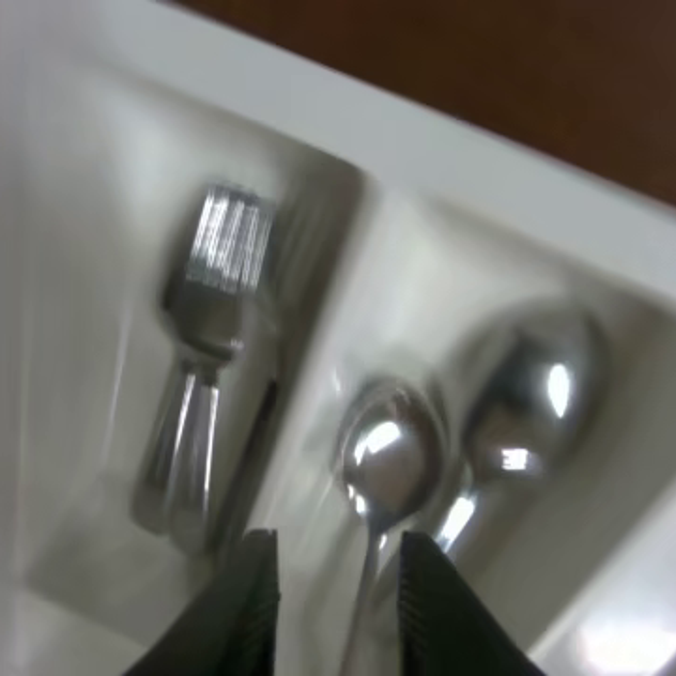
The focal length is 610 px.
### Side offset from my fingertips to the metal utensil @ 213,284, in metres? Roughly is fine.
Approximately 0.04 m left.

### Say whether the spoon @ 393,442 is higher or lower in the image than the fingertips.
In the image, the spoon @ 393,442 appears higher than the fingertips.

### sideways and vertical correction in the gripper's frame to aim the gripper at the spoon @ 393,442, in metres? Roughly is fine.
It's 0.02 m right and 0.06 m down.

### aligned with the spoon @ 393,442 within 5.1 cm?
no

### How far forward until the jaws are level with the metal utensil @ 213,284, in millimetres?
Around 138 mm forward.

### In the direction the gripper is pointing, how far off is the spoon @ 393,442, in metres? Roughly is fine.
0.12 m more.

